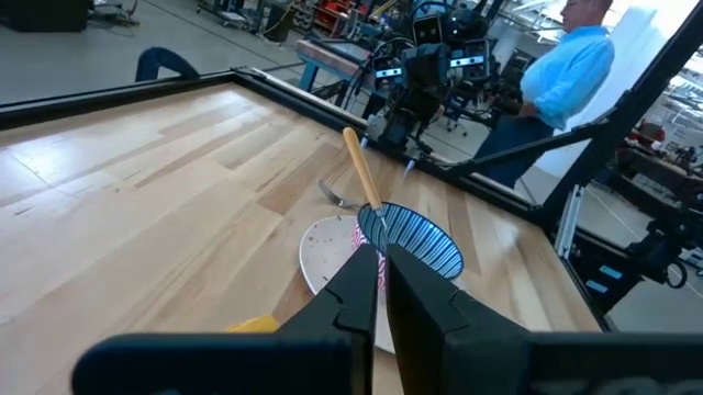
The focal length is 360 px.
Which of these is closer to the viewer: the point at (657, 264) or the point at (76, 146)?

The point at (76, 146).

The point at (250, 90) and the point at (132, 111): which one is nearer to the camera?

The point at (132, 111).

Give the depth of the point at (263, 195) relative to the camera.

44 centimetres.

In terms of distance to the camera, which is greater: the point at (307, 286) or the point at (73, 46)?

The point at (73, 46).

